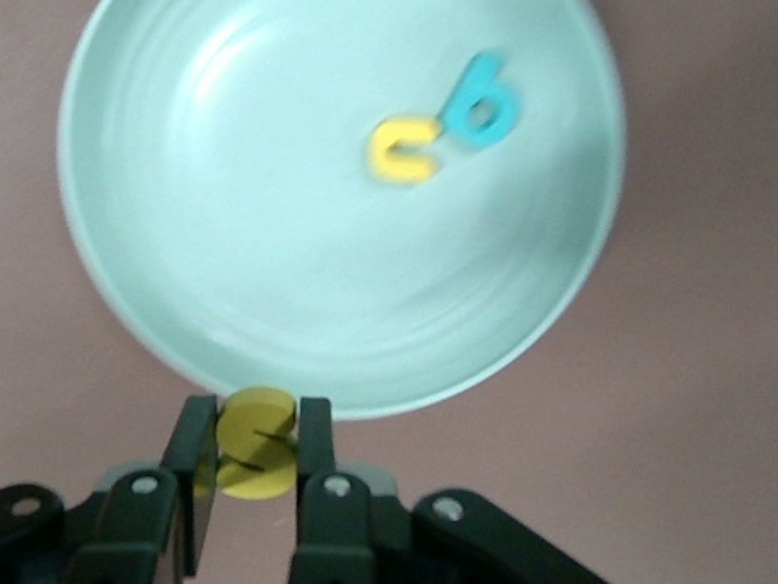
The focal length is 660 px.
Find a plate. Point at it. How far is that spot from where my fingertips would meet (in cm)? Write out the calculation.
Where the fingertips would meet: pixel (260, 437), depth ≈ 16.4 cm
Plate: pixel (325, 5), depth ≈ 24.2 cm
Ahead = object depth - fingertip depth = 24.2 - 16.4 = 7.8 cm
Right of the fingertips ≈ 1.8 cm
Down from the fingertips ≈ -13.0 cm
Distance = √(ahead² + right² + down²) = √(7.8² + 1.8² + (-13.0)²) = 15.3 cm
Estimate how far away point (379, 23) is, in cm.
24.2
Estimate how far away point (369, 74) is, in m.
0.247
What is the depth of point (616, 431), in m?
0.282
